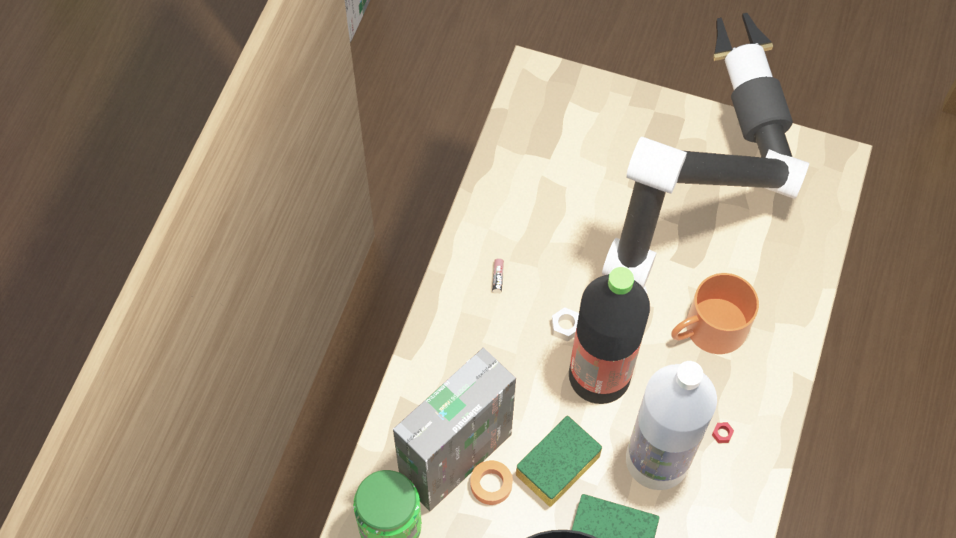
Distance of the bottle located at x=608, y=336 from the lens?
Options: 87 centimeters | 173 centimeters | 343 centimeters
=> 173 centimeters
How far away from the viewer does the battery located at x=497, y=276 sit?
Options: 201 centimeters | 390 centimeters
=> 201 centimeters
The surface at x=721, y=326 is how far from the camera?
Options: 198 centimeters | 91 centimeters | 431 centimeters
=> 198 centimeters
